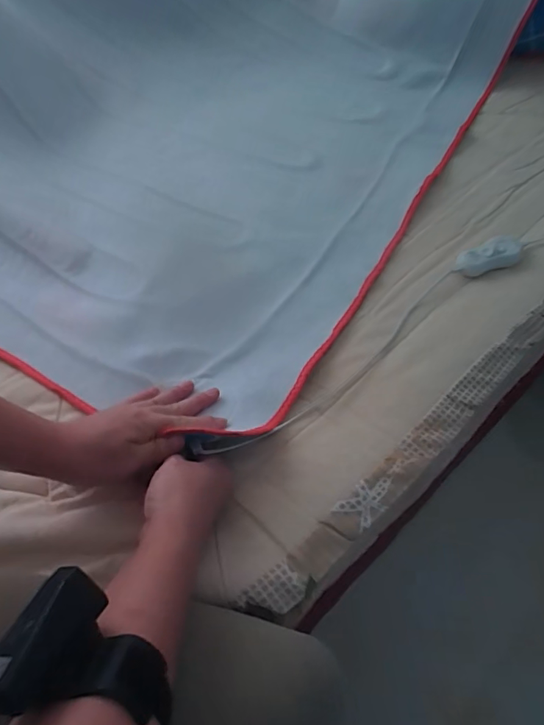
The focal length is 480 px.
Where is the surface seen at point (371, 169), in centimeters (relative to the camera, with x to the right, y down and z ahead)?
(15.6, -30.3, 75.2)

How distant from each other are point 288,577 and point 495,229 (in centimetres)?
55.5

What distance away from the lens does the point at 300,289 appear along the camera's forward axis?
61.3 centimetres

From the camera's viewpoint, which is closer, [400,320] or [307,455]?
[307,455]

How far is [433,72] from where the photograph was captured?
2.976ft

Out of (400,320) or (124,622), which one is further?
(400,320)

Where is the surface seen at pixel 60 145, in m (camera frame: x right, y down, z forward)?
(-0.341, -0.351, 0.774)

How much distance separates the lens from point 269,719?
1.077 feet

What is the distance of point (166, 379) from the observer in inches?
21.18

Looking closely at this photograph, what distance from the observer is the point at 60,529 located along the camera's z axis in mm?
437

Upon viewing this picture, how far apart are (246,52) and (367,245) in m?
0.558

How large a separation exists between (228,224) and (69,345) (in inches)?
10.92

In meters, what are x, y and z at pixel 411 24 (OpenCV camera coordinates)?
(0.265, -0.643, 0.911)

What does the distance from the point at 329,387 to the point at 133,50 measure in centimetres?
78.2

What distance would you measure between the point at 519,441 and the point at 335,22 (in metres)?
0.955

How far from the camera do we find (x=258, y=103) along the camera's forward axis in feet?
2.845

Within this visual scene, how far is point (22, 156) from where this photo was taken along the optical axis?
742 mm

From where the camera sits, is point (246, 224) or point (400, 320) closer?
point (400, 320)

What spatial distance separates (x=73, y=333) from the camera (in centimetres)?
56.4

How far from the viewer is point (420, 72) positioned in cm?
91.2

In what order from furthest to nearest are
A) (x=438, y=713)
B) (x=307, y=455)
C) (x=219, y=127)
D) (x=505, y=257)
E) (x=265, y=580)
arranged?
1. (x=219, y=127)
2. (x=438, y=713)
3. (x=505, y=257)
4. (x=307, y=455)
5. (x=265, y=580)

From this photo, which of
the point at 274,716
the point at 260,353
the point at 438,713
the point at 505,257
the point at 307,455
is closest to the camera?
the point at 274,716

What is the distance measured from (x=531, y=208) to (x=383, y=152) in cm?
24.5
